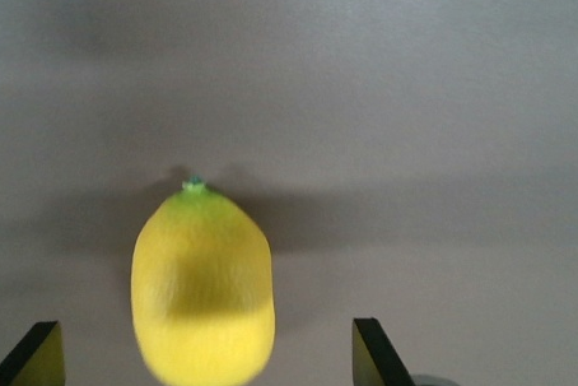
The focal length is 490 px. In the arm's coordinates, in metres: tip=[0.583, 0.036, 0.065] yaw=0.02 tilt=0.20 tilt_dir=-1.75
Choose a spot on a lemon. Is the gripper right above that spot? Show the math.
Lemon: pixel (203, 307)
Spot straight below the gripper: (211, 310)
Gap right in the image ~ -0.003 m
Gap up in the image ~ 0.000 m
Image right, in the arm's axes = (cos(yaw), sin(yaw)) = (cos(0.02), sin(0.02)) = (1.000, 0.020)
Image up, in the arm's axes = (-sin(yaw), cos(yaw)) = (-0.020, 1.000)
Move = gap right * image right + gap up * image up = -0.003 * (1.000, 0.020) + 0.000 * (-0.020, 1.000) = (-0.003, 0.000) m
New position = tip + move = (0.583, 0.036) + (-0.003, 0.000) = (0.580, 0.036) m
Length of the move = sqrt((-0.003)**2 + 0.000**2) = 0.003 m
Lined up (within 0.02 m)? 0.003 < 0.02, so yes
